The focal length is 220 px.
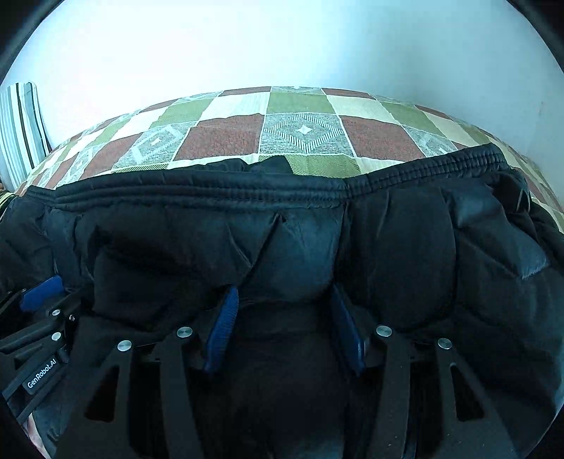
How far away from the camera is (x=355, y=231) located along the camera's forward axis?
11.8 cm

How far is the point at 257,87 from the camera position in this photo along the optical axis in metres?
0.391

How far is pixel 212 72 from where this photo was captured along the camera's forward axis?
0.379 meters

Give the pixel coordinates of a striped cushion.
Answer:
[21,131]

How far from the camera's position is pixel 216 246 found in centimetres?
10.5

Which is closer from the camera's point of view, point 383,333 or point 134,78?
point 383,333

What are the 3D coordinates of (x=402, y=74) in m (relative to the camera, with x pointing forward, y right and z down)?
(0.359, 0.287, -0.396)

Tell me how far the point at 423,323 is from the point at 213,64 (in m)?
0.577

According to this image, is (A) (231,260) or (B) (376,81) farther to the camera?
(B) (376,81)

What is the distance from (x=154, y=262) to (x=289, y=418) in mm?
98

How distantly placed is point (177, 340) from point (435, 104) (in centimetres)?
67.4

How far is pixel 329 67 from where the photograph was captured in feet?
1.231

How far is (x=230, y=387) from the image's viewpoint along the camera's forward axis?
0.078 meters

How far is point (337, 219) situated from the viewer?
0.400 feet

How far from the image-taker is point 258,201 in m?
0.112

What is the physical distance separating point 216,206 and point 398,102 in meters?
0.480

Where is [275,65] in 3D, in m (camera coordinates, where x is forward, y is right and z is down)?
(0.378, -0.021, -0.385)
